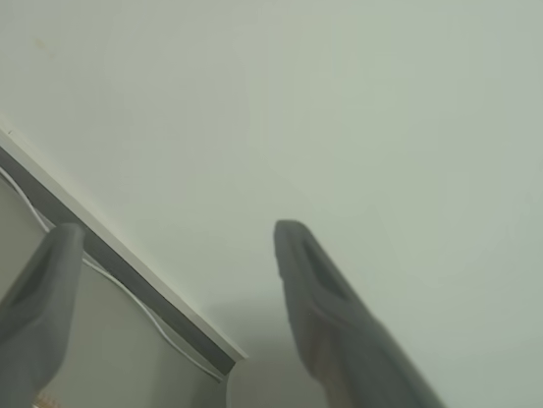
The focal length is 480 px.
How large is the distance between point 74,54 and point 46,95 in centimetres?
7.8

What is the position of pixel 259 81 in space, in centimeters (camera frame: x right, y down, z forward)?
(-1.6, -16.3, 64.2)

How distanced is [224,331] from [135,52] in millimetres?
567

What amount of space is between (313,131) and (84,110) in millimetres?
325

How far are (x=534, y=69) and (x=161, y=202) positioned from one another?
21.02 inches

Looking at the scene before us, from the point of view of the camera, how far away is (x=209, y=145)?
27.34 inches

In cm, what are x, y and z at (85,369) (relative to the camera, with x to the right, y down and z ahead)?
(-27.1, 24.5, 67.8)

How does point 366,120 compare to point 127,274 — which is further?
point 127,274

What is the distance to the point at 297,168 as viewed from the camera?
2.376 ft

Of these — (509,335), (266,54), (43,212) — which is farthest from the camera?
(509,335)

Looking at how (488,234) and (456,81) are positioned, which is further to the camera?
(488,234)

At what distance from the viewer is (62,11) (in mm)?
573

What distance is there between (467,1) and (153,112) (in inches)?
16.17

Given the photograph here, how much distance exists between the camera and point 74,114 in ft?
2.154

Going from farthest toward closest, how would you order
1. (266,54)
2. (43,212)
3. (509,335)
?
(509,335)
(43,212)
(266,54)

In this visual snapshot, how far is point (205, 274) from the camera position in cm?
85.1

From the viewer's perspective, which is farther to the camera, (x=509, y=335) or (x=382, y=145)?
(x=509, y=335)

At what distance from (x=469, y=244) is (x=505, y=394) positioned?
1.403 ft

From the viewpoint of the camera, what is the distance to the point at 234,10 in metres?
0.587

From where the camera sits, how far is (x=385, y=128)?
0.691 meters

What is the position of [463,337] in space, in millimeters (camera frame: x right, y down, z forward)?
(348, 244, 945)

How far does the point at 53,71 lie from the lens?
0.618m

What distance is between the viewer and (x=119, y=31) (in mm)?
593
